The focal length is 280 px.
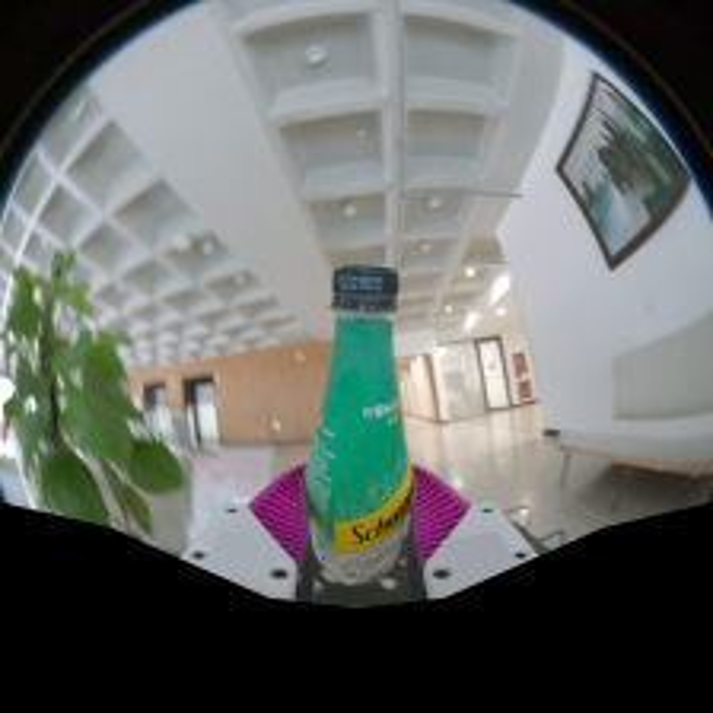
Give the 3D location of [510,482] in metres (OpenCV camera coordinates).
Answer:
(1.279, 1.051, 1.876)

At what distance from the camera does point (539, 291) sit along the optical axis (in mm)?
2682

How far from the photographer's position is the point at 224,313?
560.8cm

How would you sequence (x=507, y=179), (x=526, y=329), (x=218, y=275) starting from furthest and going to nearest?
(x=218, y=275)
(x=526, y=329)
(x=507, y=179)

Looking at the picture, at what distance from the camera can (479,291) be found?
19.592ft

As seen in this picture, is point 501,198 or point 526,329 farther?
point 526,329

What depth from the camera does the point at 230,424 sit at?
24.425 feet

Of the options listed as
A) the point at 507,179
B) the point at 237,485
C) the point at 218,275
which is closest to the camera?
the point at 237,485

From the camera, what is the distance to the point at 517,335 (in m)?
7.384

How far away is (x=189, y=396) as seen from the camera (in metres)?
7.655

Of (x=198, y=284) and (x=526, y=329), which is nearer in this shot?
(x=526, y=329)

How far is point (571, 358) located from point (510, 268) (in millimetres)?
1622

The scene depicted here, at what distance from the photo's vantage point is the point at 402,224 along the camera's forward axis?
337.5 cm

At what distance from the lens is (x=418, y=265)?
179.71 inches

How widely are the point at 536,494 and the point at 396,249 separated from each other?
3.625 meters

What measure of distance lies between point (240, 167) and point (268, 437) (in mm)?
6865

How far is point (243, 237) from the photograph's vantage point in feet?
9.563

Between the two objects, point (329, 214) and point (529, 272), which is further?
point (329, 214)

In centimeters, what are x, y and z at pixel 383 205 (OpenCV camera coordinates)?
(34.0, -192.1, 318.3)

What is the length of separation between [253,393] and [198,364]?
2.227 meters

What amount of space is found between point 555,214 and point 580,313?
1.015 metres

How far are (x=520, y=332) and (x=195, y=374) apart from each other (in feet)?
33.453

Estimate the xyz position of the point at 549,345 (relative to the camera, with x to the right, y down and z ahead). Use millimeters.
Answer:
(2236, -121, 2676)
